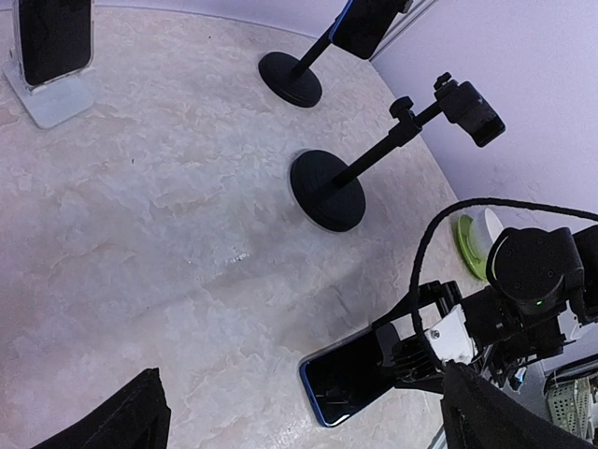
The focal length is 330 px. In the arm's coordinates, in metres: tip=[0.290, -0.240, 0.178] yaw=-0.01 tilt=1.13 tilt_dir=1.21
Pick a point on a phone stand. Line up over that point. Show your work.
Phone stand: pixel (52, 103)
Spot straight below the gripper: (172, 395)
Error right in the picture ≈ -0.171 m
Error up in the picture ≈ 0.219 m
Picture right, in the arm's axes = (cos(yaw), sin(yaw)) = (cos(-0.01), sin(-0.01)) = (1.000, -0.010)
Picture up, in the arm's axes = (-sin(yaw), cos(yaw)) = (0.010, 1.000)
Move = error right × picture right + error up × picture up = -0.171 × (1.000, -0.010) + 0.219 × (0.010, 1.000) = (-0.169, 0.221) m
New position = tip + move = (0.290, -0.240) + (-0.169, 0.221) = (0.121, -0.019) m
Distance to move = √((-0.169)² + 0.221²) = 0.278 m
Lined up before moving (within 0.02 m)? 0.278 ≥ 0.02, so no
